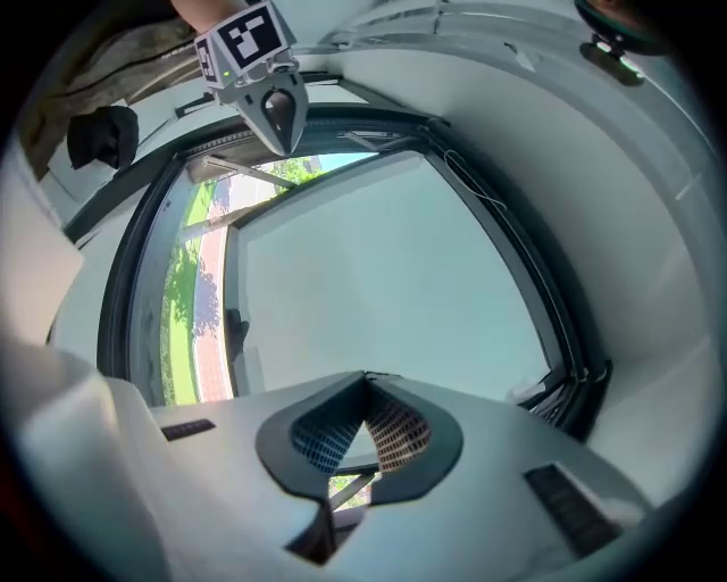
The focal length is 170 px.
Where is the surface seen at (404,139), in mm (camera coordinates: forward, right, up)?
(444, 131, 477)

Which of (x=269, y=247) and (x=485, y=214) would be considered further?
(x=269, y=247)

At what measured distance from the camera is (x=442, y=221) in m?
0.42

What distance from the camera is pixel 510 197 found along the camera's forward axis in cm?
28.8

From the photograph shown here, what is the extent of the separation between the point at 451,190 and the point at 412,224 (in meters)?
0.18

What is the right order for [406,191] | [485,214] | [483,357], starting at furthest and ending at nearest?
[406,191]
[485,214]
[483,357]

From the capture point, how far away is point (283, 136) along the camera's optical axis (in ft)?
0.58

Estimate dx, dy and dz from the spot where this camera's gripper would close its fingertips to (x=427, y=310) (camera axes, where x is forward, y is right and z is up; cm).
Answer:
(25.5, 14.6, 0.1)

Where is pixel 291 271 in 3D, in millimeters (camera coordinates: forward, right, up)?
(450, -200, 44)

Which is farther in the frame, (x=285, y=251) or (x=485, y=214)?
(x=285, y=251)

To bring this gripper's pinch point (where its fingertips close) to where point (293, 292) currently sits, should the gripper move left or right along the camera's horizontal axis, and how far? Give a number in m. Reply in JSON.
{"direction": "left", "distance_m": 0.177}

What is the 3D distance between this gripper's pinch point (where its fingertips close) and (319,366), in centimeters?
30.2

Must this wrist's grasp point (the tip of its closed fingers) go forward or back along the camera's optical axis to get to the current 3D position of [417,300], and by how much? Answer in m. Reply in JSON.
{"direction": "forward", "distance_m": 0.265}

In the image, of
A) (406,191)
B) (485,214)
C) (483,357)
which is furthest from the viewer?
(406,191)

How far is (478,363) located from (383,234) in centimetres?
37.6

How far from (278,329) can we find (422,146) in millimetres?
711

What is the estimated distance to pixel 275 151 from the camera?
0.19 metres

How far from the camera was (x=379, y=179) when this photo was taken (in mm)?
496

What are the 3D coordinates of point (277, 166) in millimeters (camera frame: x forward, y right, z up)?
(440, -271, 379)

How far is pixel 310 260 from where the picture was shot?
448 mm

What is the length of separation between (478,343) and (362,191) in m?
0.52

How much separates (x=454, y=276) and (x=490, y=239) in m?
0.16

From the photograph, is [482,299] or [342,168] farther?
[342,168]

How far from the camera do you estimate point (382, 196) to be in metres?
0.47

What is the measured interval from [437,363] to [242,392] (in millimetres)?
483

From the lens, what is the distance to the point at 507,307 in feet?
1.08

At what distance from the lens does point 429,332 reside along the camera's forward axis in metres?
0.35
